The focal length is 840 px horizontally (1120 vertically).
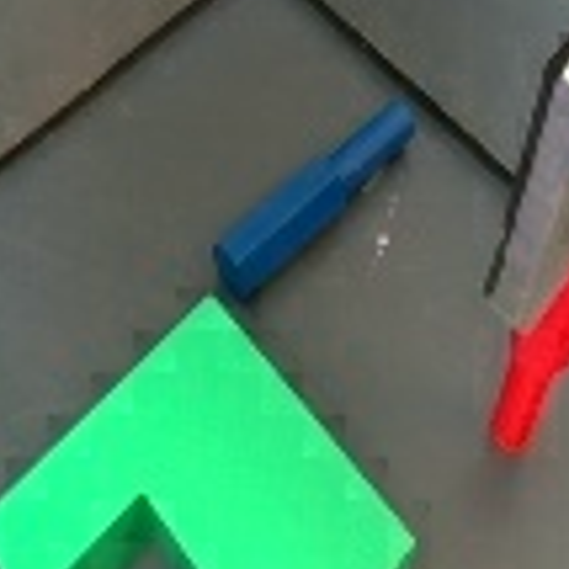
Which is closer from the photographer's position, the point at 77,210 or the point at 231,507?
the point at 231,507

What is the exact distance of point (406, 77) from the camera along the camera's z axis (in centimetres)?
39.7

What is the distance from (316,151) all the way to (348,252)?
0.04 meters

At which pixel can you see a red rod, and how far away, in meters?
[555, 337], 0.259 meters

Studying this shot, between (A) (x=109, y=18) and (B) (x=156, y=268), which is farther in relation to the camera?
(A) (x=109, y=18)

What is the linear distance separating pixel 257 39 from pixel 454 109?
101 mm

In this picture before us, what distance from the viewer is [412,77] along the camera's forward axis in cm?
39.0

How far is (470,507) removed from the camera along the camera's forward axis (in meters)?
0.30

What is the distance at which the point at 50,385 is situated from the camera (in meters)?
0.32

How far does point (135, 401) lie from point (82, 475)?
0.085 feet

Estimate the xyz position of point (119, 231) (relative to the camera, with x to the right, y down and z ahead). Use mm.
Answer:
(-70, -17, 356)

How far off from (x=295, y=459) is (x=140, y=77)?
0.18m

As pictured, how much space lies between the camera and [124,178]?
36.9 cm

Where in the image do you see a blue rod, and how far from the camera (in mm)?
(316,204), 341 mm

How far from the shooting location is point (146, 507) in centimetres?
27.9

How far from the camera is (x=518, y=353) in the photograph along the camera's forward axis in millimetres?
274

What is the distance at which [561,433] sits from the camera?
0.32 m

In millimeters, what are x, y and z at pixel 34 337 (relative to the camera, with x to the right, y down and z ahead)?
(-99, 16, 332)
